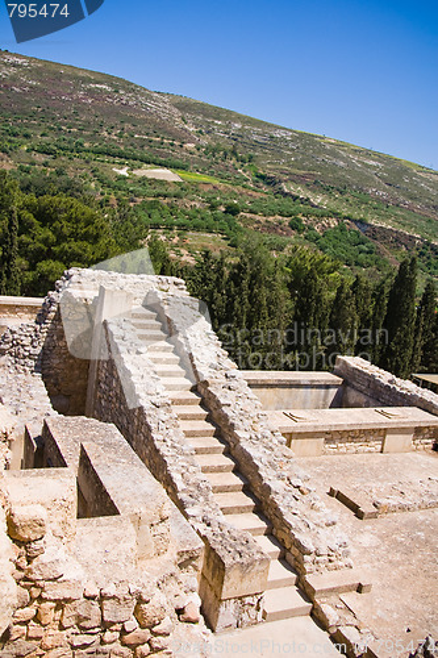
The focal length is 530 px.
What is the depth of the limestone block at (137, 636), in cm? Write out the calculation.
Edge pixels: (122, 644), (149, 632)
Actual span ≈ 17.7 cm
Span in pixels = sqrt((149 - 122)^2 + (644 - 632)^2) = 30 px
Distance from the camera = focal length * actual span / span in pixels = 530 * 17.7 / 30 = 312.7 cm
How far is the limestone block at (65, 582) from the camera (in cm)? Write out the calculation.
Edge pixels: (60, 558), (60, 601)
Actual span ≈ 22.3 cm
Span in pixels = 601 - 558 = 43 px
Distance from the camera = focal length * actual span / span in pixels = 530 * 22.3 / 43 = 274.9 cm
